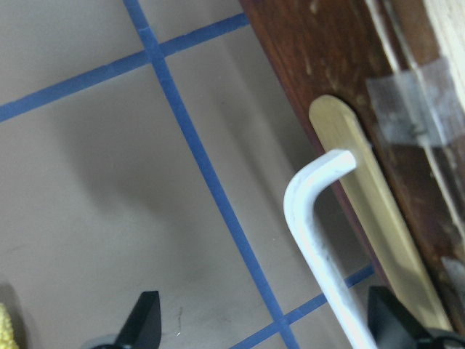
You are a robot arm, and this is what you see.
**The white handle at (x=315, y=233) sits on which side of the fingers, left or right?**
right

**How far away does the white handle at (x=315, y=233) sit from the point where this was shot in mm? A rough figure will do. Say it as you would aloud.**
one hundred thirty millimetres

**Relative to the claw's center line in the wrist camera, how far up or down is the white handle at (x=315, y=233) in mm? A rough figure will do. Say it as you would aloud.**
thirty-nine millimetres up

